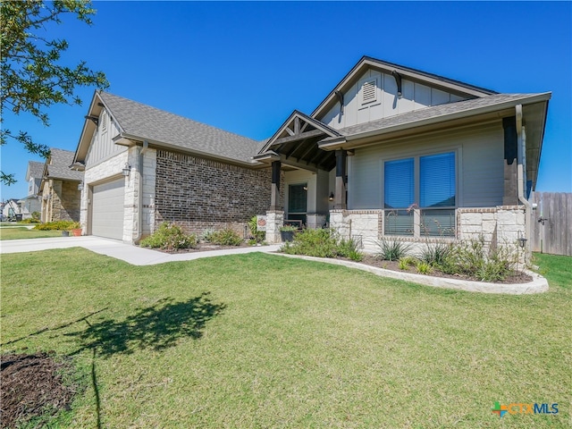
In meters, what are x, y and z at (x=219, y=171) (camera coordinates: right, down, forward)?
(-3.23, -2.10, 12.74)

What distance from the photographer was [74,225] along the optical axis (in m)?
16.9

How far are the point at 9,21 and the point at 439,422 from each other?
16.4ft

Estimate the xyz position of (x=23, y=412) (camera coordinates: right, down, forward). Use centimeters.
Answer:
(-203, 153, 203)

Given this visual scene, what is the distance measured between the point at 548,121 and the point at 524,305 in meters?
7.16

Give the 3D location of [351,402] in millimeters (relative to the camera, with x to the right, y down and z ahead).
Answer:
(553, 1585, 2211)

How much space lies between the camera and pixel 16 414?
2.00m

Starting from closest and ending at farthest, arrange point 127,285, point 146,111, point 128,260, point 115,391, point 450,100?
point 115,391 → point 127,285 → point 128,260 → point 450,100 → point 146,111

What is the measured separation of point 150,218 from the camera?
10.4m

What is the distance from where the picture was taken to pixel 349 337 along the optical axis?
3.30 meters

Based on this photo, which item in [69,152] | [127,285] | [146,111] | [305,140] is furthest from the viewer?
[69,152]

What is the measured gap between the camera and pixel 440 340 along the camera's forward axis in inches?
127

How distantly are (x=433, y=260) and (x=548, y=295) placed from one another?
2.03 metres

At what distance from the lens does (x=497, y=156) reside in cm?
747

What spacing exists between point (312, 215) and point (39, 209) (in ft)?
145

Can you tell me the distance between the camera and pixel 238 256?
308 inches

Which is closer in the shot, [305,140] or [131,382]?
[131,382]

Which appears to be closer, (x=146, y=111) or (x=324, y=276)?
(x=324, y=276)

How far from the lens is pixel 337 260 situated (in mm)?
7145

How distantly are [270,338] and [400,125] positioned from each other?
7065mm

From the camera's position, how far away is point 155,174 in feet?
34.7

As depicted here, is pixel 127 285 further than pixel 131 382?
Yes

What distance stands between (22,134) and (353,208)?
29.6ft
